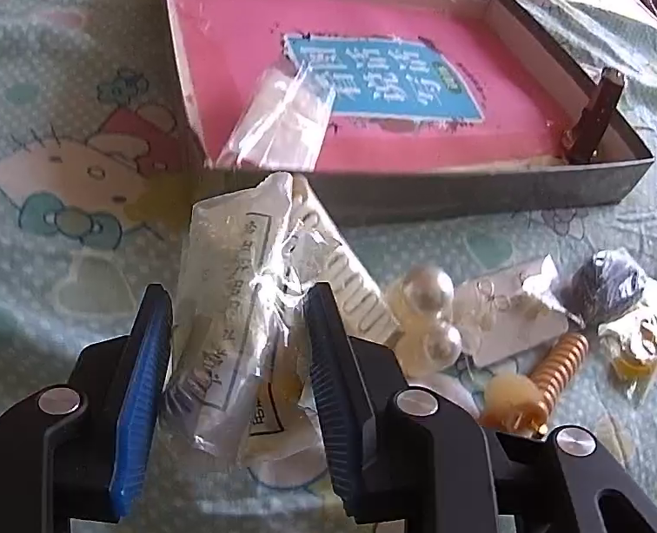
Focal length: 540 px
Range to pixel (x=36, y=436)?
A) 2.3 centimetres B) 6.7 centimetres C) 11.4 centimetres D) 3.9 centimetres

B

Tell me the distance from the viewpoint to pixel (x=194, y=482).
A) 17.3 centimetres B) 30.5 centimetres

A

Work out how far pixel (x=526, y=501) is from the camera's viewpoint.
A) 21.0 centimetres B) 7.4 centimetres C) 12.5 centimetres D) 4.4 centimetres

B

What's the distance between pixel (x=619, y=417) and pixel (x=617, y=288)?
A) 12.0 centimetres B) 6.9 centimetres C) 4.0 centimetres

B

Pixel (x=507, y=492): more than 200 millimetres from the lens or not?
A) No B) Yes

A

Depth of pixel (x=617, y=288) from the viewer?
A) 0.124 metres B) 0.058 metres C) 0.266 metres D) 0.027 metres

C

